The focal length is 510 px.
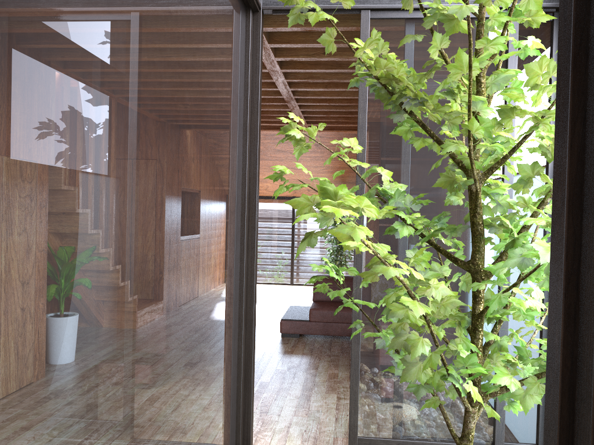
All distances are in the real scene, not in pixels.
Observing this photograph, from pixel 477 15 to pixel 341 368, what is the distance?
3.15m

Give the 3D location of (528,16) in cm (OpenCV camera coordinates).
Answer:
(67, -62, 154)

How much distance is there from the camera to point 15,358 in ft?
2.84

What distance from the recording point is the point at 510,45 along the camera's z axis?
252 cm

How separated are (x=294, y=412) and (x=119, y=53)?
257cm

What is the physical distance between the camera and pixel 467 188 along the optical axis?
69.2 inches

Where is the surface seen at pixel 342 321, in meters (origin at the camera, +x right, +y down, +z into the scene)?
(0.37, 0.95, 5.10)

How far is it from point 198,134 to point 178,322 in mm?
666

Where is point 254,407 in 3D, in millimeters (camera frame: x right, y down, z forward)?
(-321, 1161, 3275)

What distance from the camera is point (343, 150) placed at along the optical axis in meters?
1.88

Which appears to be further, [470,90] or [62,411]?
[470,90]

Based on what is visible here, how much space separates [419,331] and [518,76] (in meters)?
1.68

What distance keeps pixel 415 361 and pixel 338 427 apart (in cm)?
180

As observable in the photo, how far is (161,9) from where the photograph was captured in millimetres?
1466

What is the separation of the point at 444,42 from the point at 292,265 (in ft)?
25.1

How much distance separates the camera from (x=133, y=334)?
52.6 inches

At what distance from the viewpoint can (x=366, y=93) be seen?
258 cm

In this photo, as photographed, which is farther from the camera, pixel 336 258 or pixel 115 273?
pixel 336 258

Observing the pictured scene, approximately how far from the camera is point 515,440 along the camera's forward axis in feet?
8.56

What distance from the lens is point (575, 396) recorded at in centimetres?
55

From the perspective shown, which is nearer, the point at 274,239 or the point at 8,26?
the point at 8,26

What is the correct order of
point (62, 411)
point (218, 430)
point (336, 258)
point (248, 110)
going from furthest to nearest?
point (336, 258) → point (248, 110) → point (218, 430) → point (62, 411)

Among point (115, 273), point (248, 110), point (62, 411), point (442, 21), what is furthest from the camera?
point (248, 110)
